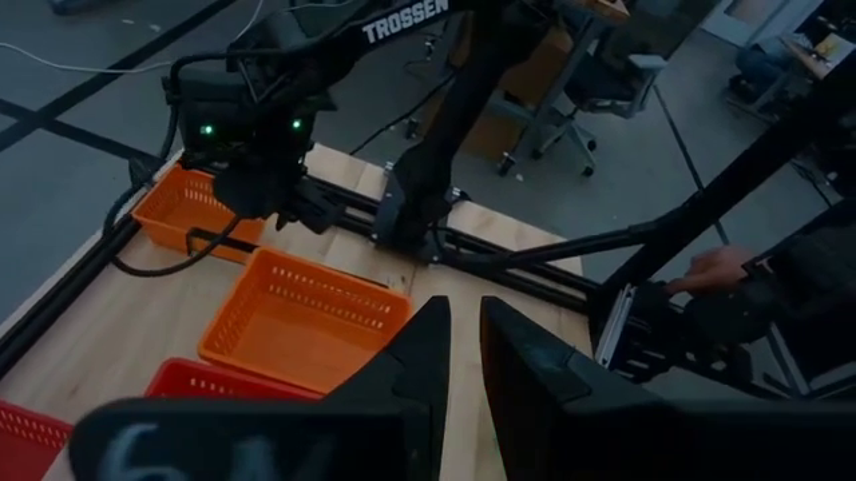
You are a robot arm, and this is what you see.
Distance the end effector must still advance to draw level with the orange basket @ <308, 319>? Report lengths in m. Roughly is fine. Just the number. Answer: 0.27
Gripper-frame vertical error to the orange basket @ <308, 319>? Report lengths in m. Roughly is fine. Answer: down 0.16
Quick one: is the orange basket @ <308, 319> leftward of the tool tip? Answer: yes
